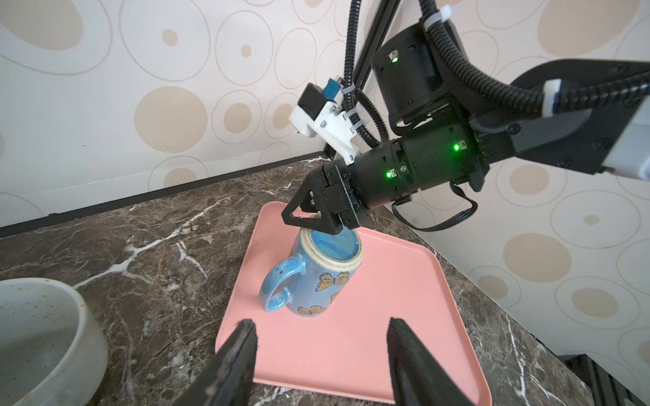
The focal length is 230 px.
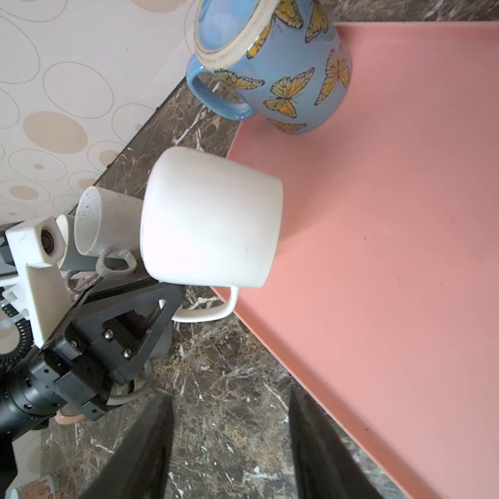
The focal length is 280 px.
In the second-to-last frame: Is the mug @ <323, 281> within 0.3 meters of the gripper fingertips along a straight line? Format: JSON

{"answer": true}

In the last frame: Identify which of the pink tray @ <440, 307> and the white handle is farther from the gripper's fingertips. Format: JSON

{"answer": "white handle"}

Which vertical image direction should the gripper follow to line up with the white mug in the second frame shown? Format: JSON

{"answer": "up"}

